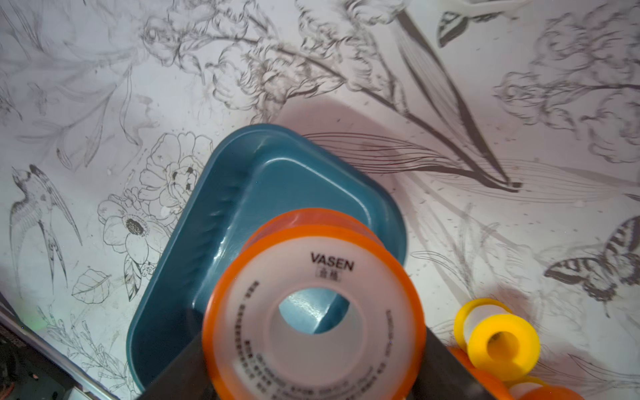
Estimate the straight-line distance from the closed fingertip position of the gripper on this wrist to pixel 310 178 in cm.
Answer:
14.8

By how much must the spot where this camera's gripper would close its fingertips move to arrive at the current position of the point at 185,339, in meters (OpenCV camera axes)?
(-0.122, 0.076, 0.117)

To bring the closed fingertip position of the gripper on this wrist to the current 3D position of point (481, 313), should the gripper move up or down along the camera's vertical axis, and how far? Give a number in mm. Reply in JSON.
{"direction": "down", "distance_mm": 49}

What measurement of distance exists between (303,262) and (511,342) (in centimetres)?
24.4

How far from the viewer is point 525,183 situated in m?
0.21

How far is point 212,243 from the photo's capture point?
0.23 metres

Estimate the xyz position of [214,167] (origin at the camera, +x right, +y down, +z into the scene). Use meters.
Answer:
(-0.080, -0.021, 0.179)

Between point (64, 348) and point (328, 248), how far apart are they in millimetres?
407

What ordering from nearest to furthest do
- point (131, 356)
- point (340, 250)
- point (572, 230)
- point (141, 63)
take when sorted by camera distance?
1. point (340, 250)
2. point (131, 356)
3. point (572, 230)
4. point (141, 63)

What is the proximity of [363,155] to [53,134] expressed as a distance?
358mm

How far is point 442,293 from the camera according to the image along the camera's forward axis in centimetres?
22.2

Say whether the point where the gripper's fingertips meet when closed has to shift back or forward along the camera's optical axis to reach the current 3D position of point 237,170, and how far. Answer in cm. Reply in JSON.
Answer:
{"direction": "forward", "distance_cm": 11.6}

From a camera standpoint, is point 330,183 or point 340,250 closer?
point 340,250

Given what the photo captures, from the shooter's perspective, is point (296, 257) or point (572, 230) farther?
point (572, 230)

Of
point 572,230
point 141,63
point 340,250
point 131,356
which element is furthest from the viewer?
point 141,63

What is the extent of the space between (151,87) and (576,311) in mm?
475

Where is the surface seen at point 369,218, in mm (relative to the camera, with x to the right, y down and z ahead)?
(53, 20, 217)

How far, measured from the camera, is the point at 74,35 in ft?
0.83

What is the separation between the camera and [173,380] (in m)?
0.06

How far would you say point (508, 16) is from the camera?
20.3 centimetres

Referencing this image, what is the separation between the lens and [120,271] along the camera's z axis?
0.26m

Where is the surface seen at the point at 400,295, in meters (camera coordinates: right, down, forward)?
(0.027, 0.029, 0.071)

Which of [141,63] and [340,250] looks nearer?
[340,250]

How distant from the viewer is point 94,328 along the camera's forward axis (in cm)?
27.0

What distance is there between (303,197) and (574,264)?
26.0 centimetres

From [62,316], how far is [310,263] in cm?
38.7

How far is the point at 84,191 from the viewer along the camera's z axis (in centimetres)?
26.2
